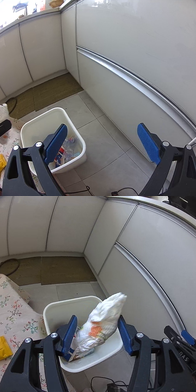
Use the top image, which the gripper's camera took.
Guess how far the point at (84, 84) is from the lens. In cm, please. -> 66cm
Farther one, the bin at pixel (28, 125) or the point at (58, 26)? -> The point at (58, 26)
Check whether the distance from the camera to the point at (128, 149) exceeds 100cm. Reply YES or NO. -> NO
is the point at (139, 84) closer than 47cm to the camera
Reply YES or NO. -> YES
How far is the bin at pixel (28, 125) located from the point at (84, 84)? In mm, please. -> 462mm
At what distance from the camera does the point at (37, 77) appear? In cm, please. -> 82cm
